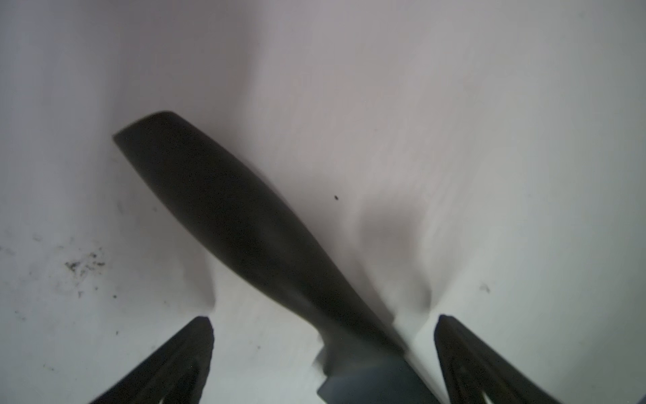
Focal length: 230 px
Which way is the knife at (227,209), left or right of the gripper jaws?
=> Left.
